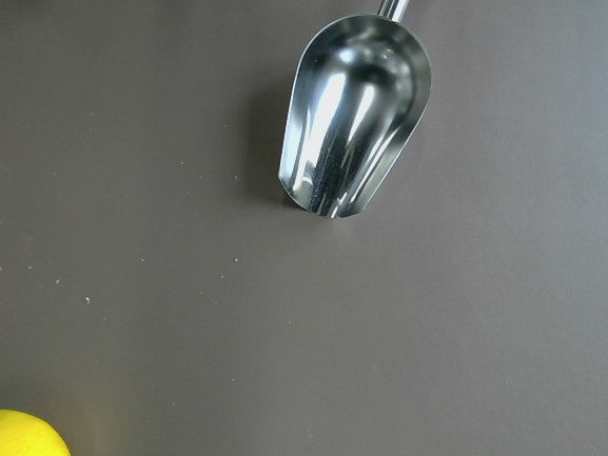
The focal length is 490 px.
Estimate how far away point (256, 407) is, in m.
0.355
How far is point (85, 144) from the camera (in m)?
0.383
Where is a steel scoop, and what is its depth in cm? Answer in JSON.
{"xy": [361, 87], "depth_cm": 36.9}
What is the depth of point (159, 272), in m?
0.368
